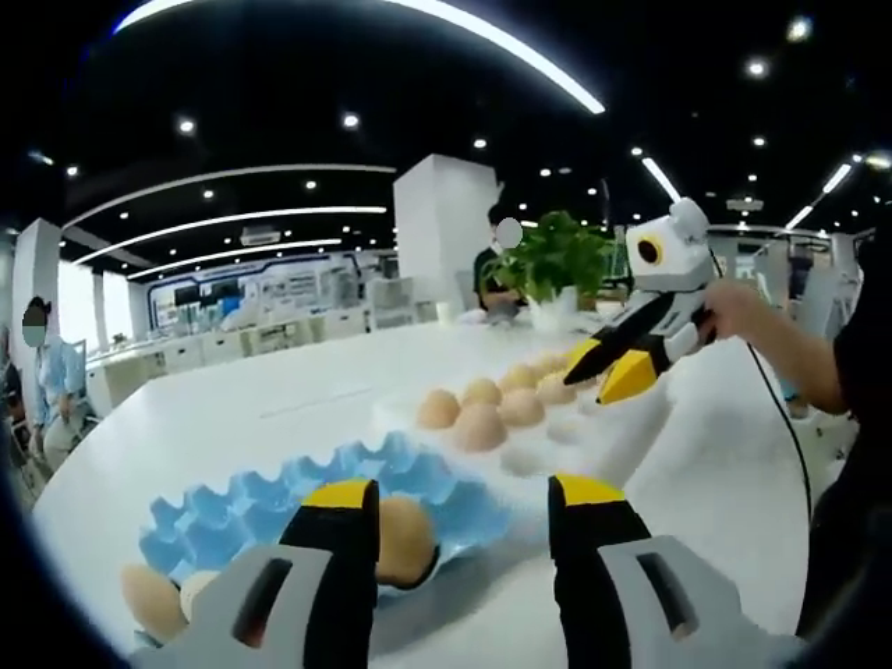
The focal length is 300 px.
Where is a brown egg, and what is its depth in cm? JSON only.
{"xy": [481, 432], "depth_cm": 21.6}
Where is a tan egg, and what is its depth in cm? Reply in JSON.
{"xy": [407, 554], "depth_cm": 10.6}
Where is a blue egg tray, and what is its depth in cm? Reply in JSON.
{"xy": [413, 473], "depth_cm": 19.8}
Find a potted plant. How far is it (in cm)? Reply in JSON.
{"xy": [555, 265], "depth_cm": 69.5}
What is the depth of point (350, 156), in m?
3.177
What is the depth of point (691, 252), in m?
0.185
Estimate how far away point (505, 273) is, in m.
0.844
